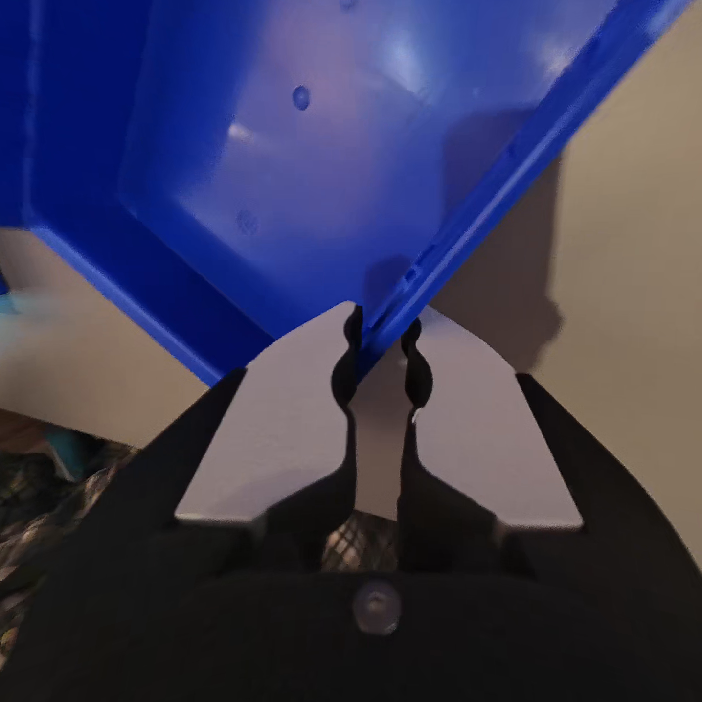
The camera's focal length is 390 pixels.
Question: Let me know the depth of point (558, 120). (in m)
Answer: About 0.075 m.

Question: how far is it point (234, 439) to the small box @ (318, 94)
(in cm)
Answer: That's roughly 16.9 cm.

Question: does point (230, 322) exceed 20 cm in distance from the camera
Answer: yes

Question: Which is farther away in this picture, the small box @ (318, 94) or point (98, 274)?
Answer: Farther: point (98, 274)

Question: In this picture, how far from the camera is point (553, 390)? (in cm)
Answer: Around 19.9 cm.

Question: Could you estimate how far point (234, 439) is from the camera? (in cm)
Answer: That's 7.9 cm.

